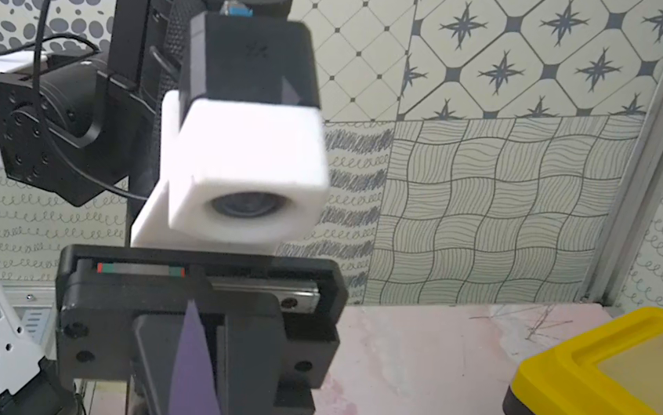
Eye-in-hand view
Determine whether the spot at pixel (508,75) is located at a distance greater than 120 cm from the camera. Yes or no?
No
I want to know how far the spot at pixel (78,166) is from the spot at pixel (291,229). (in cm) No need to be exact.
Somewhere around 15 cm.
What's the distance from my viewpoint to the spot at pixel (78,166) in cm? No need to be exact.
About 24 cm.
